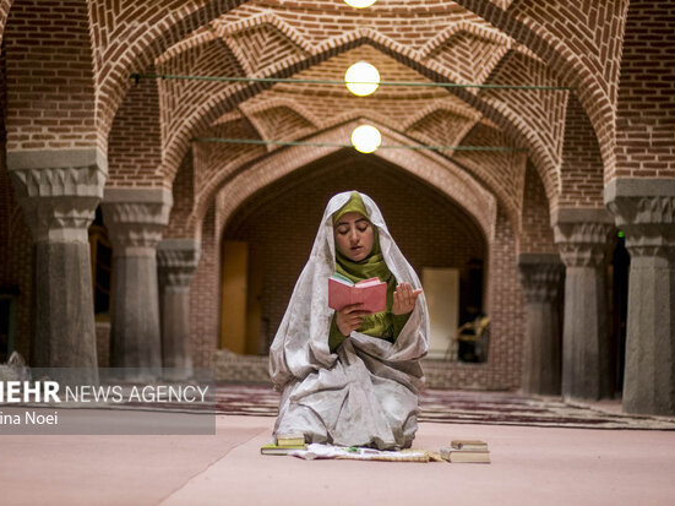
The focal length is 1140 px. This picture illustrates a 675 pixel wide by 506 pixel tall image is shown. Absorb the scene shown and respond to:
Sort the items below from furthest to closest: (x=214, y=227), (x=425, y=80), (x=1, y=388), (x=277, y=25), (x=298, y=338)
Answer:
(x=214, y=227) → (x=425, y=80) → (x=277, y=25) → (x=1, y=388) → (x=298, y=338)

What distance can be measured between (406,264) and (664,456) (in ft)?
6.19

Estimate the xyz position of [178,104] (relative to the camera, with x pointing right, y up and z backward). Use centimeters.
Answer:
(-210, 195, -1494)

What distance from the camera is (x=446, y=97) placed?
1812cm

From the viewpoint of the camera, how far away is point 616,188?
1121 centimetres

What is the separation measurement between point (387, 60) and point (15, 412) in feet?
35.5

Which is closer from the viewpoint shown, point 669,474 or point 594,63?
point 669,474

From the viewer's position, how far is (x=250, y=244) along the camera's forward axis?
25119mm

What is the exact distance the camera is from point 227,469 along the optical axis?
185 inches

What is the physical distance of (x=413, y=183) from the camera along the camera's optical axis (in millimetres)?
24116

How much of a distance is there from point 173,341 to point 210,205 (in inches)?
137

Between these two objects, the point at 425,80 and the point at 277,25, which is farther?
the point at 425,80

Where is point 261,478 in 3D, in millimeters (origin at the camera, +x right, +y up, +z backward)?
(-294, -872, -4395)

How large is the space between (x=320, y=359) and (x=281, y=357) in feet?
0.83

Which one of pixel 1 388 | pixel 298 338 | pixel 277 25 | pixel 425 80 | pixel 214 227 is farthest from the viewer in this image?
pixel 214 227

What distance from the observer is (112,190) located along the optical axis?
15.1 meters

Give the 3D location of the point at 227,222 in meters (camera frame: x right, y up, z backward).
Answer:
(-2.20, 0.61, -22.69)

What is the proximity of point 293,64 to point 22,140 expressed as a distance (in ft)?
16.0

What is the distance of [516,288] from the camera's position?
20.7m

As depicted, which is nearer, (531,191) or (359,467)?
(359,467)

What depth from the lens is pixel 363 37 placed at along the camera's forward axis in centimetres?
1536

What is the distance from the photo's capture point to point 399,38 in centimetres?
1539

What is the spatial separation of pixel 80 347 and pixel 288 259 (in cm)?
1395
